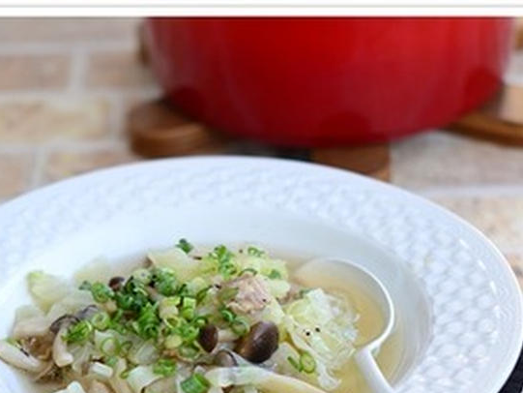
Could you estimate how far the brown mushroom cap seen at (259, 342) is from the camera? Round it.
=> 33 inches
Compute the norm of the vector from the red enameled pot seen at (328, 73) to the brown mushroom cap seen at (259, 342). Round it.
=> 10 inches
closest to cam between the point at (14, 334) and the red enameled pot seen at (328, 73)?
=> the point at (14, 334)
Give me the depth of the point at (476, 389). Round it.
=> 31 inches
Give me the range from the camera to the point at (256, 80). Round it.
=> 41 inches
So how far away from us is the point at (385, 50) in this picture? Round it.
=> 41 inches
